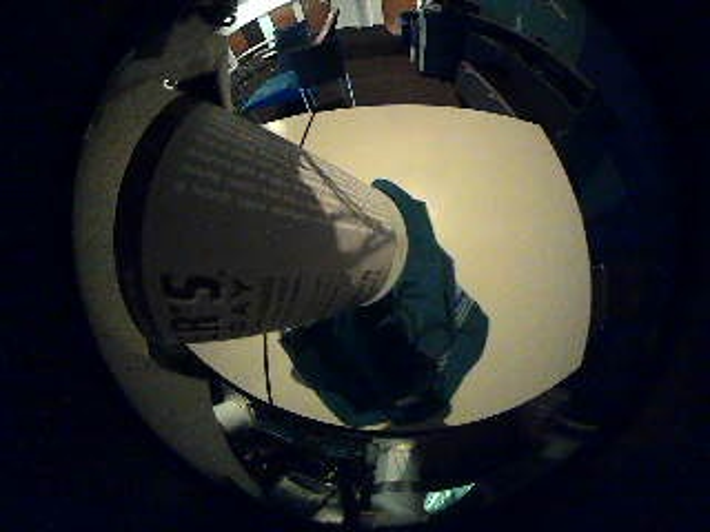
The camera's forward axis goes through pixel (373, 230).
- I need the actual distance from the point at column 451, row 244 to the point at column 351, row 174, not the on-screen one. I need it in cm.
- Around 27.1 cm.
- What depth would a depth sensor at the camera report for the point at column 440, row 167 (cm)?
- Close to 36.9 cm.
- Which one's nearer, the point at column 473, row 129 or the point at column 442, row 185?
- the point at column 442, row 185
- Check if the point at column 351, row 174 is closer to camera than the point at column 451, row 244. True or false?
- False.
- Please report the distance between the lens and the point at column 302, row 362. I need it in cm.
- Approximately 23.1 cm.
